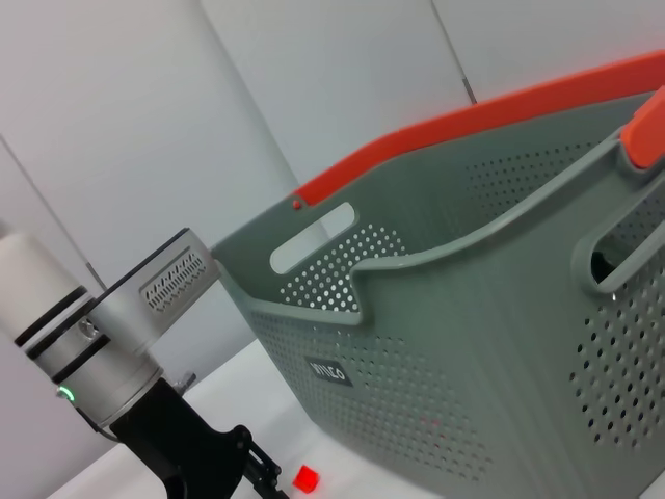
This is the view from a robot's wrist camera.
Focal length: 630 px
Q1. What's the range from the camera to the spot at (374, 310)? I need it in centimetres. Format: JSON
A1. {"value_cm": 33.2}

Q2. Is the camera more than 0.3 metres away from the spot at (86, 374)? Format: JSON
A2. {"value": true}

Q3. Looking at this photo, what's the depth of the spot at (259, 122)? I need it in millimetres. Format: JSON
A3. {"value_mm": 861}

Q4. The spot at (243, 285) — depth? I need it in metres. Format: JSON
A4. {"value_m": 0.560}

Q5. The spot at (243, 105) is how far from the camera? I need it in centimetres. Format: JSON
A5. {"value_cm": 85.2}

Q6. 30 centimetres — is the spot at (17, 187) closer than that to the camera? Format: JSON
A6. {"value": false}

